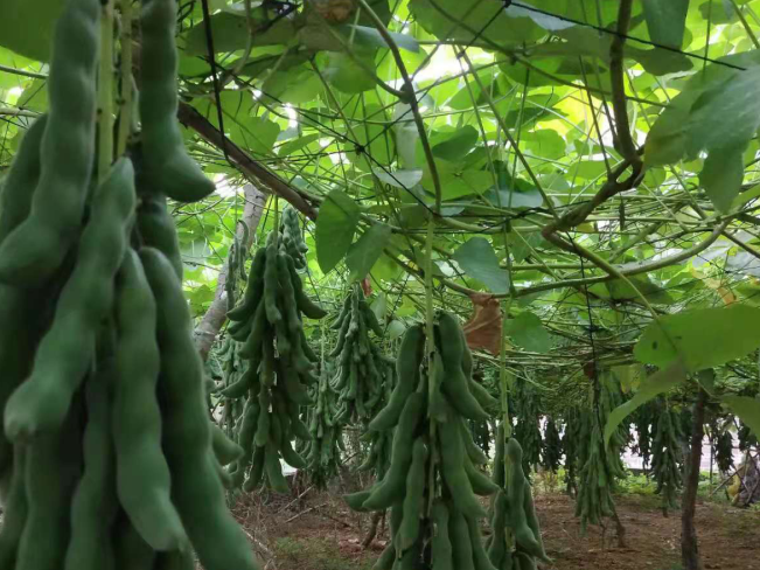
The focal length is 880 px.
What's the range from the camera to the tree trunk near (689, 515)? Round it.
322 centimeters.
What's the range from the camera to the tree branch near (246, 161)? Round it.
115 centimeters.
